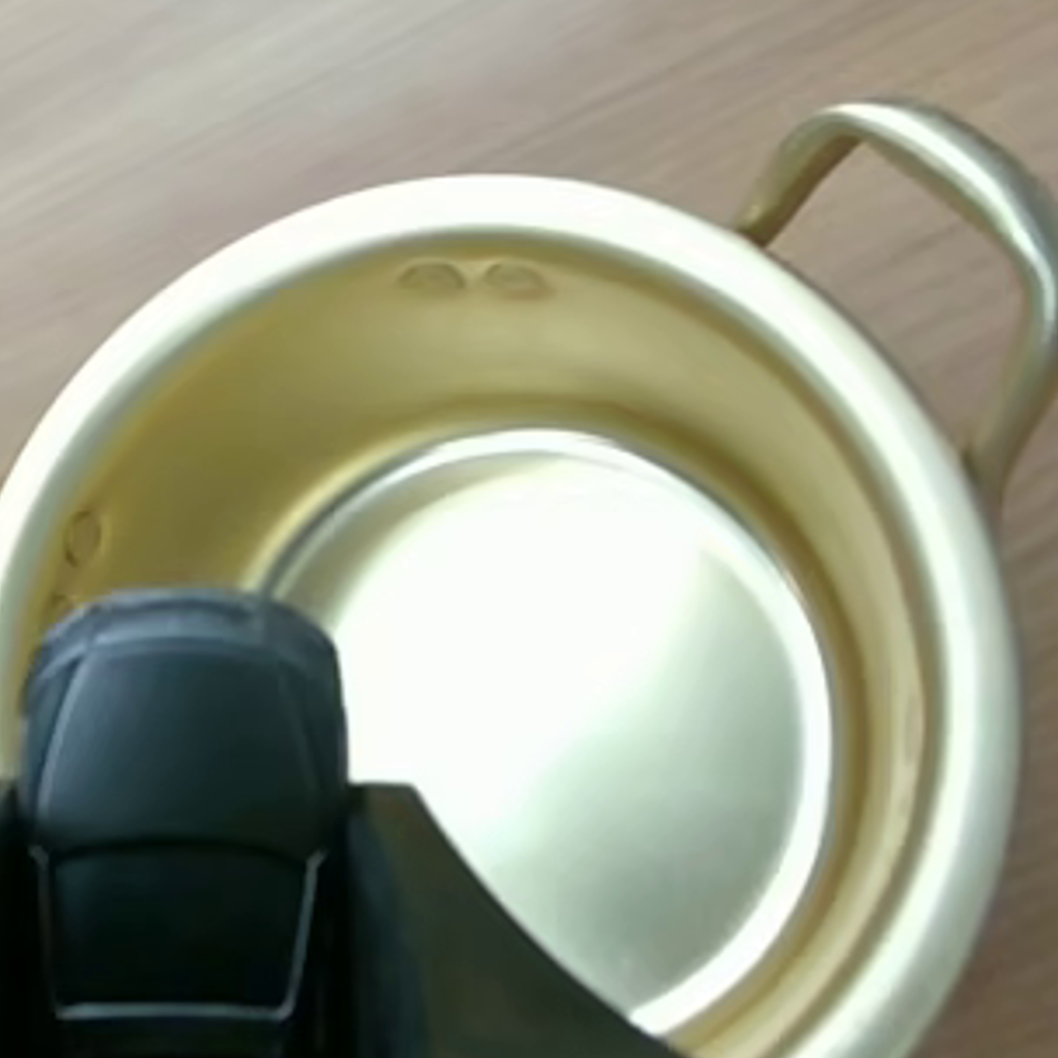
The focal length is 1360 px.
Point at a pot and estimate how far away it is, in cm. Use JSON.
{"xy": [638, 544], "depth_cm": 26.8}
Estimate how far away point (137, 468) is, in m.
0.249
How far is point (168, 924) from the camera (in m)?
0.106
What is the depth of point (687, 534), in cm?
26.5
